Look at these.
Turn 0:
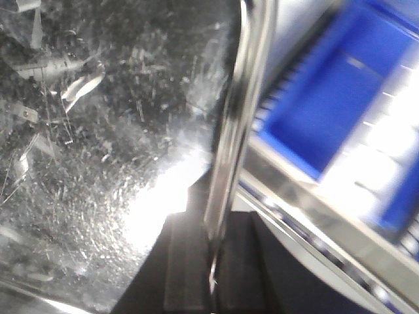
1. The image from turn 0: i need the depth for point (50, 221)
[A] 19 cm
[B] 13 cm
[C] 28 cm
A
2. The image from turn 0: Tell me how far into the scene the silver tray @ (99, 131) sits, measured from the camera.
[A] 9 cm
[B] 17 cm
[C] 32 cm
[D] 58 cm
B
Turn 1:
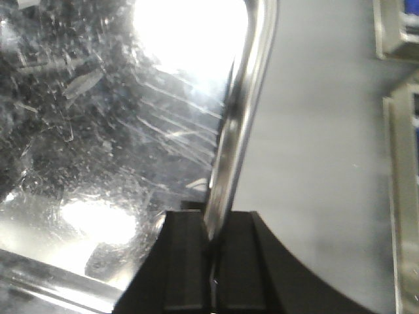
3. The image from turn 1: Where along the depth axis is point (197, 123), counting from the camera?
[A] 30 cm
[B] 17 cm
B
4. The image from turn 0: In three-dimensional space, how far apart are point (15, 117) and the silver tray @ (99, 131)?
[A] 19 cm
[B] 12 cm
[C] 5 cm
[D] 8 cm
C
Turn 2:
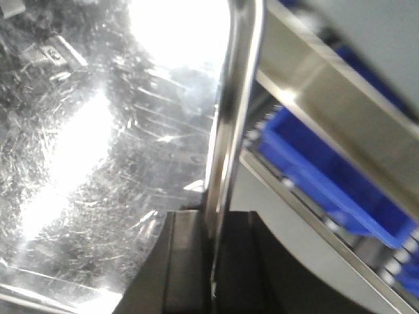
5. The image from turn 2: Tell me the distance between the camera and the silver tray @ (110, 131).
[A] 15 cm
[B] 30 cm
A
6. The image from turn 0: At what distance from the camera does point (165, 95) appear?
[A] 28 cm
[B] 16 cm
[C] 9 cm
B
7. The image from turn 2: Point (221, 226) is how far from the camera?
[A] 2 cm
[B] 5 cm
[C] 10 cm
C
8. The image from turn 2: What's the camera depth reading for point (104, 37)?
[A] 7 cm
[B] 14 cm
B
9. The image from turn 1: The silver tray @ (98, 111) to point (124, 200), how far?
5 cm
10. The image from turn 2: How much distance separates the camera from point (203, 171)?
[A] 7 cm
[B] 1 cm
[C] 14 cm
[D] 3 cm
C
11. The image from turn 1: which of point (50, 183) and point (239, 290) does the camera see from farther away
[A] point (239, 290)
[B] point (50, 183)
B
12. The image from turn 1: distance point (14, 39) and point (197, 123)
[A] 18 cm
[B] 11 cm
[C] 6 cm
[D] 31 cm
B
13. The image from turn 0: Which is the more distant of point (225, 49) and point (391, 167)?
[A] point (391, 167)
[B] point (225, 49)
A
